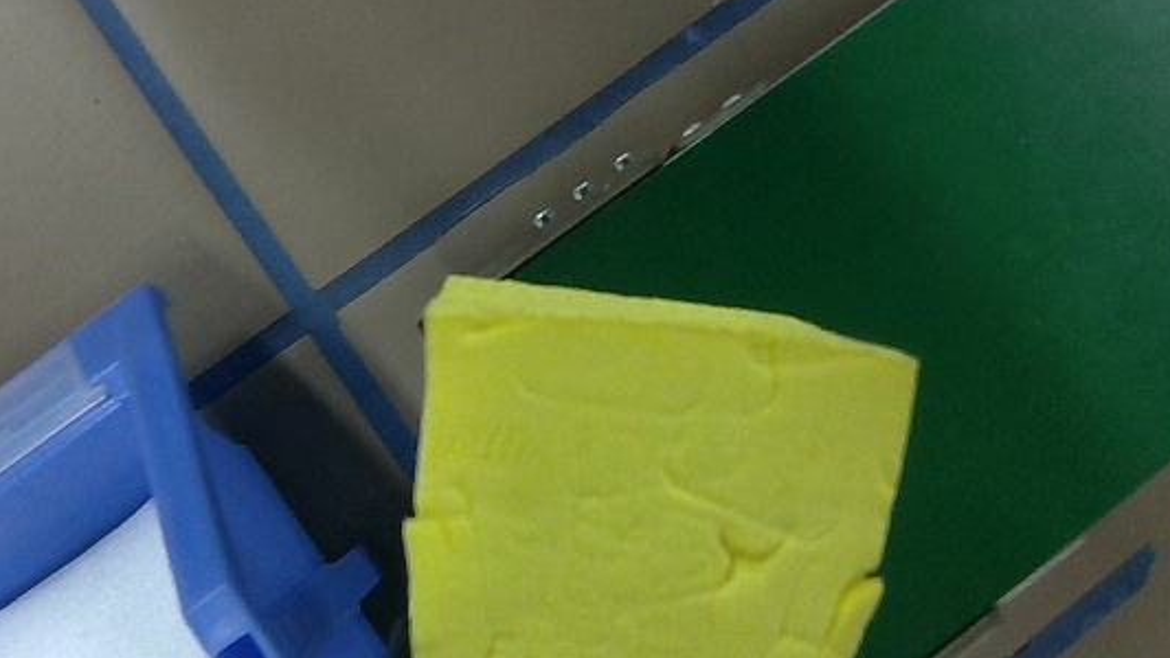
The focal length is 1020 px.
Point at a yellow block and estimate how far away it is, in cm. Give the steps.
Location: (646, 527)
Opposite edges: (408, 541), (878, 584)
Size in pixels = sqrt((878 - 408)**2 + (584 - 541)**2) = 472 px
Physical size ~ 5.5 cm
Depth = focal length * physical size / size in pixels = 1020 * 5.5 / 472 = 11.9 cm
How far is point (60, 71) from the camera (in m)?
0.359
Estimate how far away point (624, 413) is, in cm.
11.7
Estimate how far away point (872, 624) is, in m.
0.266
